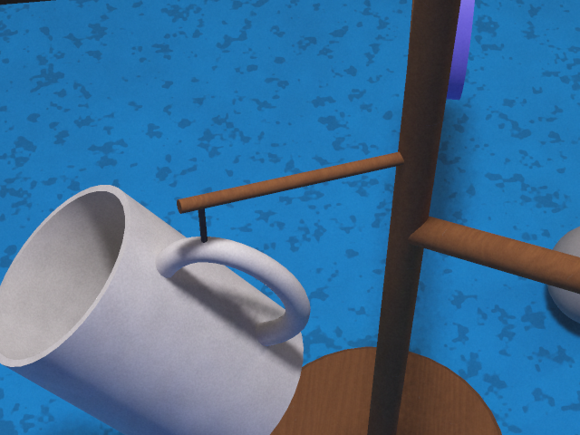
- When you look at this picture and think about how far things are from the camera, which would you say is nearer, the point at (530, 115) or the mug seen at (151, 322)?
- The mug seen at (151, 322)
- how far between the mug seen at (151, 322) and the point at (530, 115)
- 45.5 cm
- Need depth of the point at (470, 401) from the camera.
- 67.7 cm
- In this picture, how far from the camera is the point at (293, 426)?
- 66.7 cm
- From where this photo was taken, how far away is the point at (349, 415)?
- 67.1 cm
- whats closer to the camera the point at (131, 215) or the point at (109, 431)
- The point at (131, 215)
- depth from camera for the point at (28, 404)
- 69.1 cm
